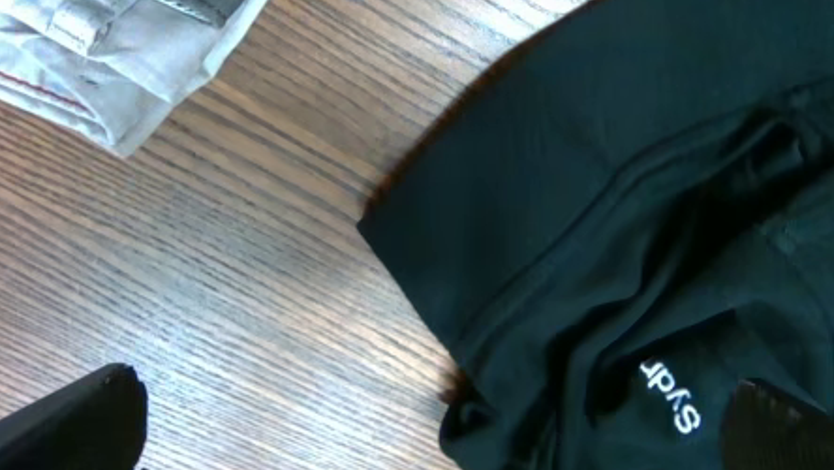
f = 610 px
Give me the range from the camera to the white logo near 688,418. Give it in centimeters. 20.2
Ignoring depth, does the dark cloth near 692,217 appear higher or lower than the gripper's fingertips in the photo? higher
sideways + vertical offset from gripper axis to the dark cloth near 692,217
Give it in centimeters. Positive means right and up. [9.0, -3.2]
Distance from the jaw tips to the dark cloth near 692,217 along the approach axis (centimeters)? 11.6
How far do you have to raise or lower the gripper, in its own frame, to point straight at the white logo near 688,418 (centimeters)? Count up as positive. -8.7
